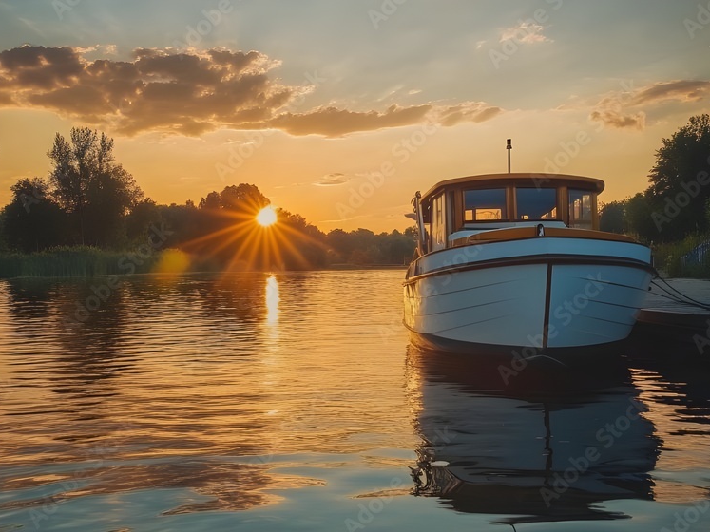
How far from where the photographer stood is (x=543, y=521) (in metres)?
4.82

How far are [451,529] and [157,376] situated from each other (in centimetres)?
782

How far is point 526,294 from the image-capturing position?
11.2 meters

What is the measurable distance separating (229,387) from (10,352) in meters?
6.17

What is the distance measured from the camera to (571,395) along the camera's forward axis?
10182 millimetres

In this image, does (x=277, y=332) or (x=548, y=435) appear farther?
(x=277, y=332)

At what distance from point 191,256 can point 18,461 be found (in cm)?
6932

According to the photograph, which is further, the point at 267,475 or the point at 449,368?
the point at 449,368

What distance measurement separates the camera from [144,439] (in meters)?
7.35

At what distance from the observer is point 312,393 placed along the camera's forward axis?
33.6 ft

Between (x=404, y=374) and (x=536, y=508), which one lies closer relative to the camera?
(x=536, y=508)

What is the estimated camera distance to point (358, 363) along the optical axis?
1333 centimetres

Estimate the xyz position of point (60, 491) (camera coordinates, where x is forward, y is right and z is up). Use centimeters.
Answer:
(550, -214, -164)

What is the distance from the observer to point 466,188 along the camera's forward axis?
46.7 feet

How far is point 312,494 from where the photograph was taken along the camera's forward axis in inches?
217

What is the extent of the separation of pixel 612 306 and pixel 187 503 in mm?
8360

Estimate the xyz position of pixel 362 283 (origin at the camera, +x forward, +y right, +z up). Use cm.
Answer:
(5131, 50, -118)

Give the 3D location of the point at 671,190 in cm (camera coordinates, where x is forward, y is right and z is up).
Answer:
(5447, 2208, 528)

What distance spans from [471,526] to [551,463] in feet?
6.58

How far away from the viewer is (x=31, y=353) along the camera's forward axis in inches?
567

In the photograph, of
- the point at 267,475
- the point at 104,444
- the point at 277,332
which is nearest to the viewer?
the point at 267,475

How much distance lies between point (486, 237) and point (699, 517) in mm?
7494

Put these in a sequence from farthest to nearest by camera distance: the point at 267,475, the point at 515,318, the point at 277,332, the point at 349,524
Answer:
the point at 277,332 > the point at 515,318 > the point at 267,475 > the point at 349,524
